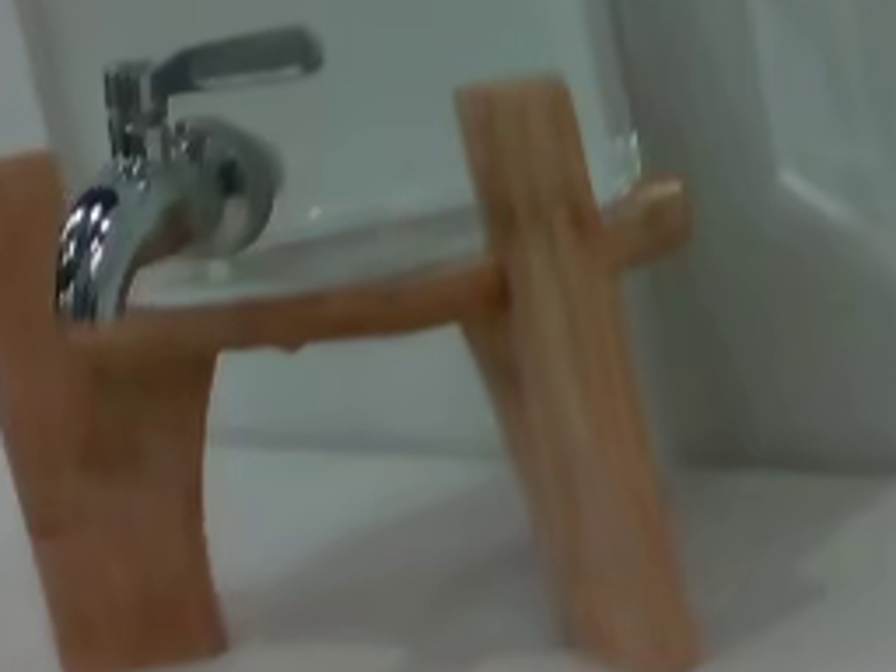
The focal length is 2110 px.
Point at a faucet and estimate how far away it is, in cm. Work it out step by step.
Position in the image: (166, 152)
Opposite edges: (114, 155), (273, 197)
Apparent size = √((273 − 114)² + (197 − 155)²) = 164 px
Physical size ≈ 4.0 cm
Distance from the camera = focal length × physical size ÷ apparent size = 2110 × 4.0 ÷ 164 = 51.5 cm
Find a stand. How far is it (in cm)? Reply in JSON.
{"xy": [568, 421], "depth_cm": 49.3}
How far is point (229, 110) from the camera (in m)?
0.498
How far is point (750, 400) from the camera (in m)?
0.662
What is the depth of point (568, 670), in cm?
52.2
